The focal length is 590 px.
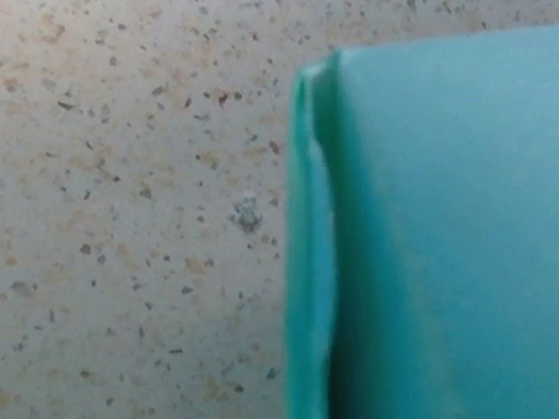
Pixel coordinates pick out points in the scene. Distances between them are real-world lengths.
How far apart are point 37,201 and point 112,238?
0.79 inches

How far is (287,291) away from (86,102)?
71mm

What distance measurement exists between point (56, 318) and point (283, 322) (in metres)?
0.054

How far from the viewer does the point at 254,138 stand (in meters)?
0.160

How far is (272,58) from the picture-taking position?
16.6 cm

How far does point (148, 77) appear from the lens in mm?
161

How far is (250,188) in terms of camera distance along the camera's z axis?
0.156m

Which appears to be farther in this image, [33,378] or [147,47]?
[147,47]

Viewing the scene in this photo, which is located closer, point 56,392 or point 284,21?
point 56,392

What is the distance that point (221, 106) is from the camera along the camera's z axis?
161mm

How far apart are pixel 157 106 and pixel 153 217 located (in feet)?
0.097

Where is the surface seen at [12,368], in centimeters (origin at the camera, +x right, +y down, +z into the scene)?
(-6.2, 3.7, 14.1)

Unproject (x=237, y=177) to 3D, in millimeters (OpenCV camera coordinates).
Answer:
(-10, -8, 157)

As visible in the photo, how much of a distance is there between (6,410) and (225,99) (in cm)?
9.3

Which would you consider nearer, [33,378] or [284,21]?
[33,378]

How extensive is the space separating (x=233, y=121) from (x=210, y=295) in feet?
0.153

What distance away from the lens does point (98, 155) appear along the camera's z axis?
0.508ft

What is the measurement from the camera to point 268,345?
14.7 cm

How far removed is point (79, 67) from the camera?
0.160 meters

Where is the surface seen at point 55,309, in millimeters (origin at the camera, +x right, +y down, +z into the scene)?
(-53, 24, 145)

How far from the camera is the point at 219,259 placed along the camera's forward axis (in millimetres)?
151
